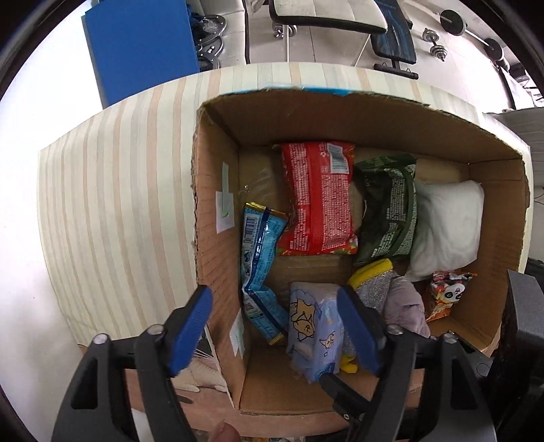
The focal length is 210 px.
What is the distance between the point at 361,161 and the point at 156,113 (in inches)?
9.99

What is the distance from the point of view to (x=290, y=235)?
0.185 meters

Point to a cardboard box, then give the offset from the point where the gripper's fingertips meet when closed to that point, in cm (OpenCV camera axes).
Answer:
(217, 258), offset (-3.8, -1.6, 1.0)

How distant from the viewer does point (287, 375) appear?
7.09 inches

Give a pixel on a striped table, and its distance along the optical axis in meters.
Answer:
[112,177], 0.221 meters

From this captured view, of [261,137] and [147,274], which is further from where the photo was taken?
[147,274]

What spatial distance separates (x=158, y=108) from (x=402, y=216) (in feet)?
1.004

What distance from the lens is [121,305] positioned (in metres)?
0.258

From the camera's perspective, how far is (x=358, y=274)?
0.613 ft

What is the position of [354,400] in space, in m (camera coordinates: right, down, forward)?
(0.046, 0.097, 0.083)

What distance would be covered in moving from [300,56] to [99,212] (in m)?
1.116

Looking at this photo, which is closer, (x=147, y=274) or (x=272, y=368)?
(x=272, y=368)

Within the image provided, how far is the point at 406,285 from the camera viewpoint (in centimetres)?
17.4

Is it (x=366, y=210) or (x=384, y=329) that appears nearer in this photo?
(x=384, y=329)

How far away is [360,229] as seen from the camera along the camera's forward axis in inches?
7.86

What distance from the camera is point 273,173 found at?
208mm

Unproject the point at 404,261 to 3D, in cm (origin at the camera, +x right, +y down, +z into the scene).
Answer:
(15.1, 3.5, 20.4)

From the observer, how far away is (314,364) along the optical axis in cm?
15.9

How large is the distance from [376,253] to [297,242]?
0.261 ft
